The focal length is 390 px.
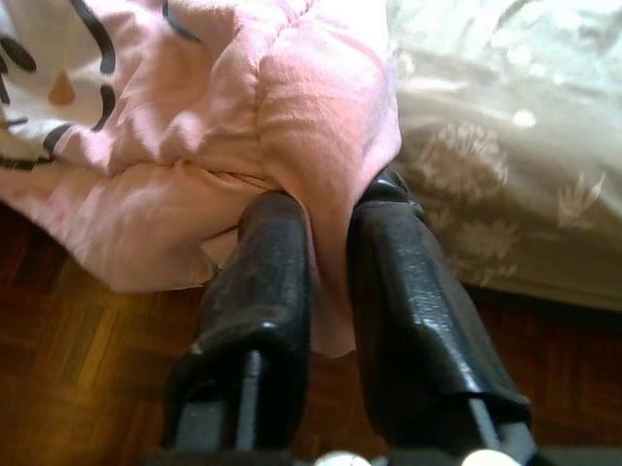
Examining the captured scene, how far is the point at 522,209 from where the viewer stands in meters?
0.413

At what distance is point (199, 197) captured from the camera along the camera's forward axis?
10.3 cm

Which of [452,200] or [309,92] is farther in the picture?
[452,200]

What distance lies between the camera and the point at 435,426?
7.0cm

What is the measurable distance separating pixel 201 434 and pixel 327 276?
0.035 m

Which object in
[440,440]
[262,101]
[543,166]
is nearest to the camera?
[440,440]

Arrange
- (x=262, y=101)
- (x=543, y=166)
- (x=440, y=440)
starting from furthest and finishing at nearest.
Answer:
(x=543, y=166), (x=262, y=101), (x=440, y=440)

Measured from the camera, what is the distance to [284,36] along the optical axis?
98 mm

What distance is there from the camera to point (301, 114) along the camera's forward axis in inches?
3.14

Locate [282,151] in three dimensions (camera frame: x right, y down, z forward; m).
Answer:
(-0.005, -0.016, 0.081)

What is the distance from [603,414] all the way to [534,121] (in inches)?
30.63

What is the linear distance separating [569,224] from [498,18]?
0.838ft

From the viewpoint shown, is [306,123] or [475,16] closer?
[306,123]

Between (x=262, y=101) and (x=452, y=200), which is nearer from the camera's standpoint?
(x=262, y=101)

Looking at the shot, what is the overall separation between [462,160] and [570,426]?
76.4cm

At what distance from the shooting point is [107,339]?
67.9 centimetres

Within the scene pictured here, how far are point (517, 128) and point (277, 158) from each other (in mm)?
424

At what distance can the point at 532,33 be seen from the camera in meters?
0.459

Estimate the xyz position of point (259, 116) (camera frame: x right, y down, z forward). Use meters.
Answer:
(-0.011, -0.026, 0.089)

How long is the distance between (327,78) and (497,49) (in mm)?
453

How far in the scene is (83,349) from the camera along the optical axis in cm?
66.8

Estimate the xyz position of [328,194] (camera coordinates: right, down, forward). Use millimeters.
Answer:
(4, -7, 74)

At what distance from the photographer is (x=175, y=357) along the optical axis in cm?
68.3
